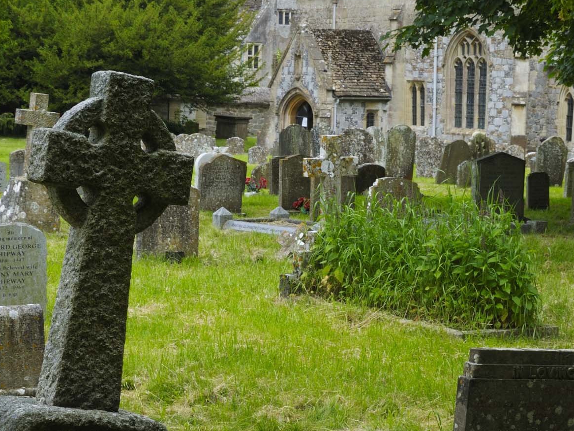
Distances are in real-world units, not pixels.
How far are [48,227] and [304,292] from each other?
5636mm

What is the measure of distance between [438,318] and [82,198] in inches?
212

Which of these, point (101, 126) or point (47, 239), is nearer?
point (101, 126)

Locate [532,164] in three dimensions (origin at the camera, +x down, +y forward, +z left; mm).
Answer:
(-1353, 26455, -6531)

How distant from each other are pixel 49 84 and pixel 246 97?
1379 cm

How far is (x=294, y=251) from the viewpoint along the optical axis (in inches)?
402

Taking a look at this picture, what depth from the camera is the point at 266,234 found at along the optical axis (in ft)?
48.5

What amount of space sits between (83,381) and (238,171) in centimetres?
1443

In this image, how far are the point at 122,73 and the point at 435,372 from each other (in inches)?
148

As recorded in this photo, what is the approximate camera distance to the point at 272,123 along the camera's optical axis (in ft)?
134

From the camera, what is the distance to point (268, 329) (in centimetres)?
803

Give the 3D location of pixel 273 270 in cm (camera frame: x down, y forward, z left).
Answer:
(63, 1149, 16)

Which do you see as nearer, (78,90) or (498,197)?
(498,197)

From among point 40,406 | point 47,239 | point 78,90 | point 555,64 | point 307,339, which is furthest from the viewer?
point 78,90

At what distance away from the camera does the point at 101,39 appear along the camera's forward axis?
37386 millimetres

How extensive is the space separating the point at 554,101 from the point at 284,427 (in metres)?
33.6

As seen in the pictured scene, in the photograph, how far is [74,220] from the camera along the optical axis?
3.87m

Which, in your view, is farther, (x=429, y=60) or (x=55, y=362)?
(x=429, y=60)

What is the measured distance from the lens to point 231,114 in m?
47.8

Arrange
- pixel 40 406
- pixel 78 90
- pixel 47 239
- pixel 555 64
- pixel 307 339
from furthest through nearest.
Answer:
pixel 78 90, pixel 555 64, pixel 47 239, pixel 307 339, pixel 40 406

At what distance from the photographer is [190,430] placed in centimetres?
543

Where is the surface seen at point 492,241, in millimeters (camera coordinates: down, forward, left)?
(232, 8967, -1854)

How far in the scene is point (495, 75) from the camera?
3781 centimetres
